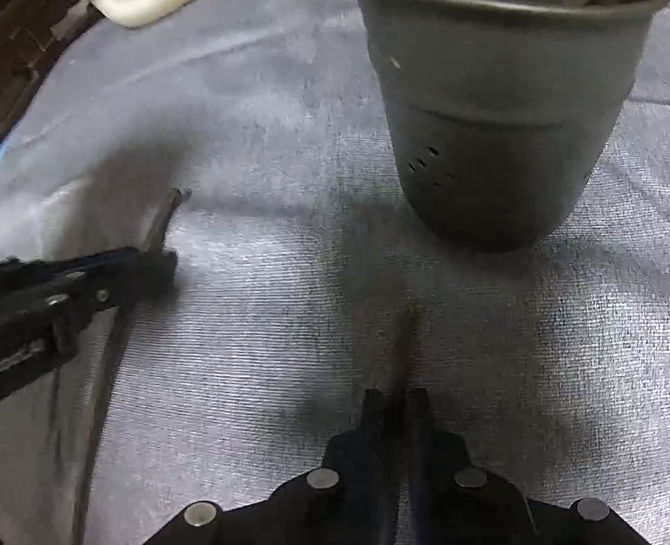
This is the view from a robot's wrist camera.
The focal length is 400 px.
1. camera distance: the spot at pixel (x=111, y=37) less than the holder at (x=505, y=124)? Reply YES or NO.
NO
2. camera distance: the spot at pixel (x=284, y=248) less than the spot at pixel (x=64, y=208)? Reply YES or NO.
YES
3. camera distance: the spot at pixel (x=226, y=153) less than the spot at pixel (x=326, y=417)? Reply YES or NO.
NO
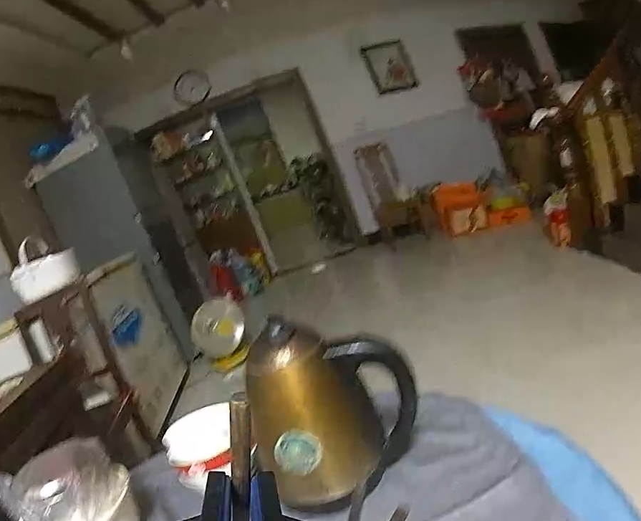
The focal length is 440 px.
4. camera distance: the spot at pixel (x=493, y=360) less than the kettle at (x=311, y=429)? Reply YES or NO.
NO
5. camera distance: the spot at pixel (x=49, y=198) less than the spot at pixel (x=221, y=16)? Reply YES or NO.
YES
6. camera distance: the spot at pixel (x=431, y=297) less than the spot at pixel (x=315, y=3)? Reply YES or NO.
YES
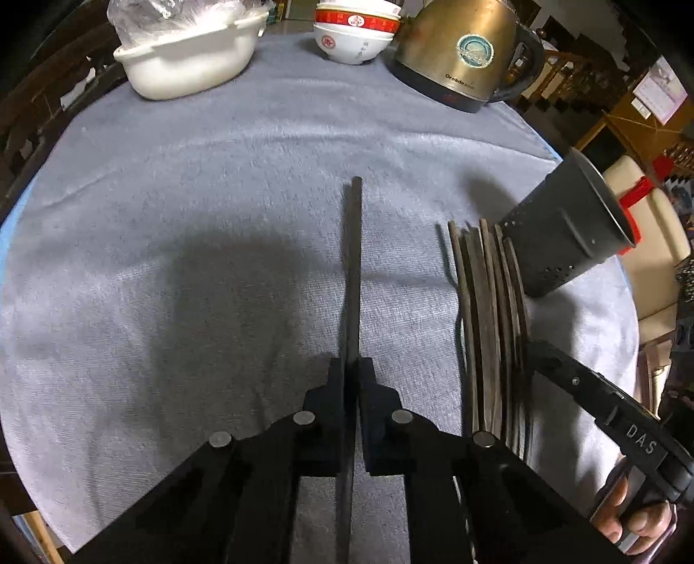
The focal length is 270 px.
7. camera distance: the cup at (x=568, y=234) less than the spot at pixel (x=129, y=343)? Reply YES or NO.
NO
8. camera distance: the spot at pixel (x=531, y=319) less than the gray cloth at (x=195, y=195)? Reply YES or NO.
NO
